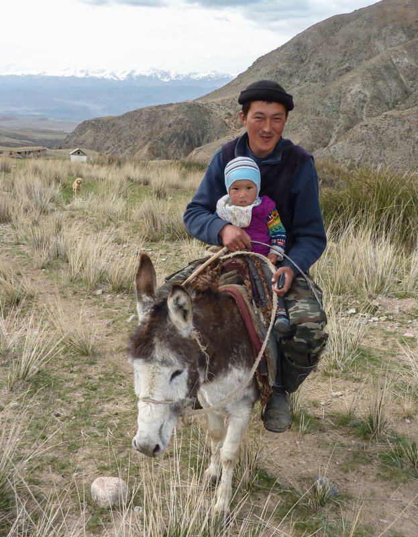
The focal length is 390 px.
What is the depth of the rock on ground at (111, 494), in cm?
237.1
